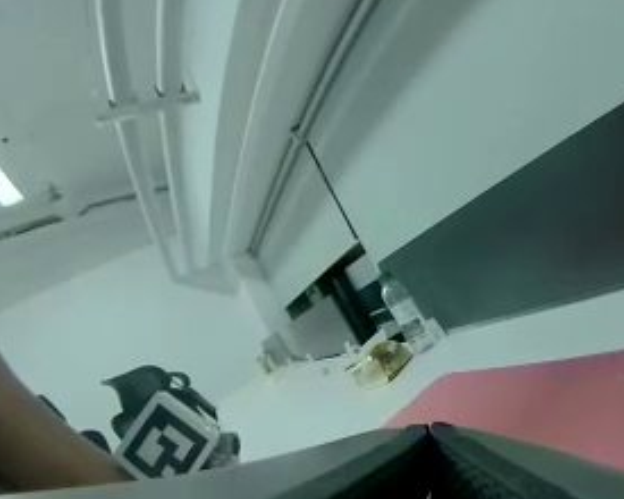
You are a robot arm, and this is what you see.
> the depth at the spot at pixel (382, 425)?
about 1.7 feet
> the depth at the spot at pixel (604, 445)?
about 0.6 feet
> the depth at the spot at pixel (171, 116)?
about 5.1 feet
> the depth at the spot at pixel (493, 80)?
about 2.3 feet
> the depth at the spot at pixel (327, 334)?
about 4.8 feet
